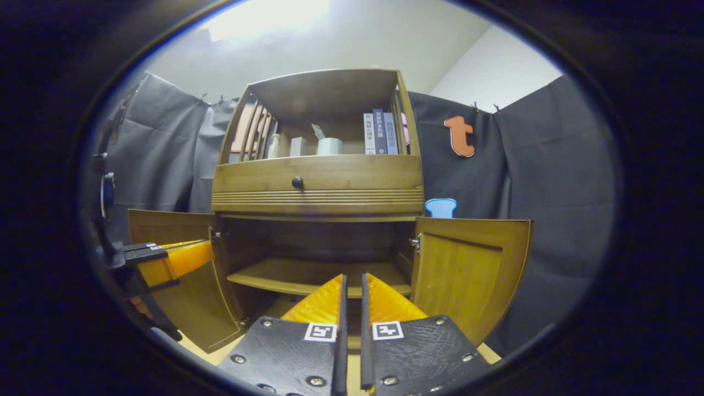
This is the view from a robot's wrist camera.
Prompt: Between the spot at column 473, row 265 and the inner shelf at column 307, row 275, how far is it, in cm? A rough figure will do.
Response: 45

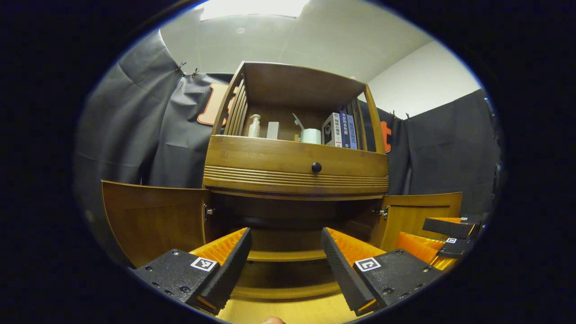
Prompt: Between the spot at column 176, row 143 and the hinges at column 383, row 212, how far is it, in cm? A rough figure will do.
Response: 88

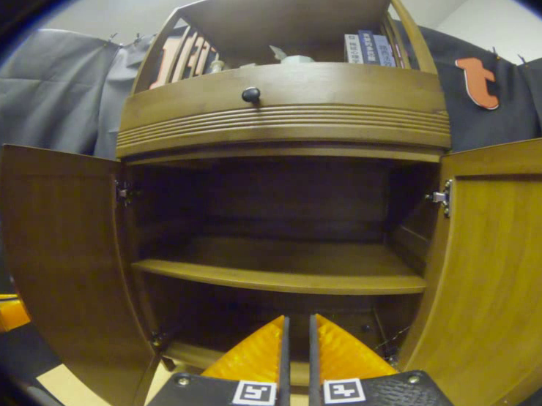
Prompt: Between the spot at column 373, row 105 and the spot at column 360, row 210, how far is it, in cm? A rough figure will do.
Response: 35

